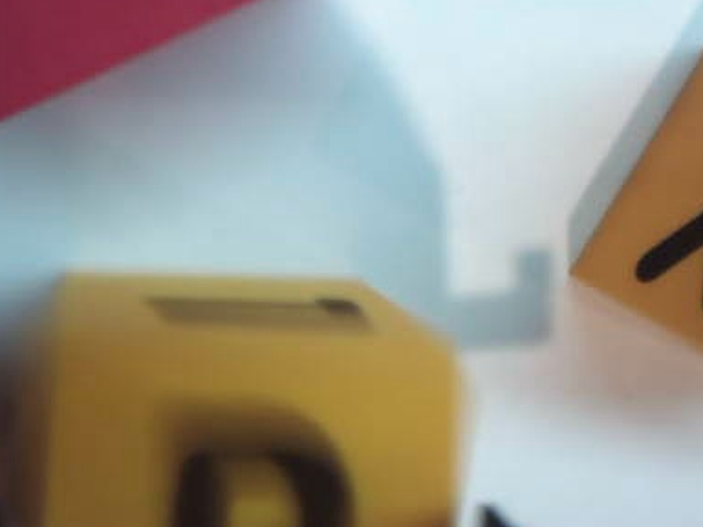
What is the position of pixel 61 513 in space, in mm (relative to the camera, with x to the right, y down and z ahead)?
(-29, 25, 85)

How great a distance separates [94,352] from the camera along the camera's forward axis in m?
0.087

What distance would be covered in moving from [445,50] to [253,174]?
1.58 inches

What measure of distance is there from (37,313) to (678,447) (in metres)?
0.129

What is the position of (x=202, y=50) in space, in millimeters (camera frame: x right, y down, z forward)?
(-25, -35, 134)

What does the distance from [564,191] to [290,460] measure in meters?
0.082

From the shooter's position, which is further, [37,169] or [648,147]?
[648,147]

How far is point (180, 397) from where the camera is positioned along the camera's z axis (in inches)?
3.60

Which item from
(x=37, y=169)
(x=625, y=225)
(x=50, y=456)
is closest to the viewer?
(x=50, y=456)

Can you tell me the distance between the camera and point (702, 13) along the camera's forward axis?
15.4cm

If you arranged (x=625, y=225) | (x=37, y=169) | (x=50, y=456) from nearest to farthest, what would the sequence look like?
(x=50, y=456), (x=37, y=169), (x=625, y=225)

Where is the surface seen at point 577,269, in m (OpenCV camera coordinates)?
(0.042, 0.001, 0.159)

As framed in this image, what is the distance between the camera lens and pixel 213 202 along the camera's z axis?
0.461ft

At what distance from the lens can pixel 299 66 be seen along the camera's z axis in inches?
5.44

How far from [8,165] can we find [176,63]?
0.032 metres

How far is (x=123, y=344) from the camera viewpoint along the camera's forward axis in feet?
0.290

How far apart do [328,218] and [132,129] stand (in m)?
0.037

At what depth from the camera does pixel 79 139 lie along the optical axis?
133 mm

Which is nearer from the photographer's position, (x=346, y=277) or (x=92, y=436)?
(x=92, y=436)

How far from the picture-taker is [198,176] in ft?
0.455

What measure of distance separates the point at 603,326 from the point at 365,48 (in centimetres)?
7.2

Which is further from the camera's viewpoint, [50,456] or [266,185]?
[266,185]

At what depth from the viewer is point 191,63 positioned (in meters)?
0.134
